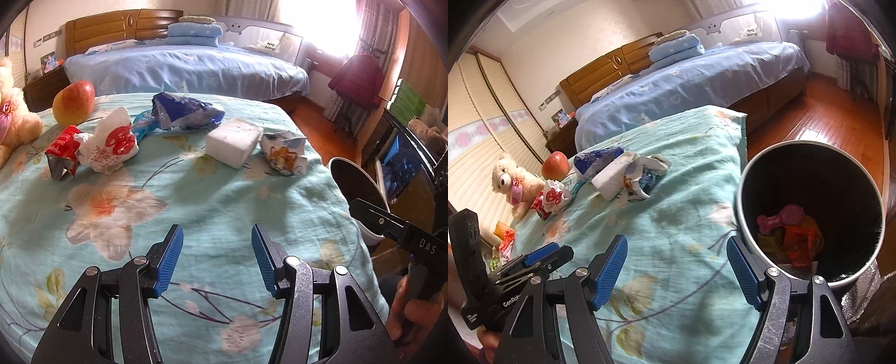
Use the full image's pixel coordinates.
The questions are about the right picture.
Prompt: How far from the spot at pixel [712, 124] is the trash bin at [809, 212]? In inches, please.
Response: 9.7

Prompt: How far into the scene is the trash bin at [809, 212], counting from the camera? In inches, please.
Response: 9.9

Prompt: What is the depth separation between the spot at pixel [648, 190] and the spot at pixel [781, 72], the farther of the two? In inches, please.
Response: 21.5

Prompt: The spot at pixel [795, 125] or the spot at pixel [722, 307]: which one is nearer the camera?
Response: spot at pixel [722, 307]

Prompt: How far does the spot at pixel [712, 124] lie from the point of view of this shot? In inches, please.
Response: 10.7

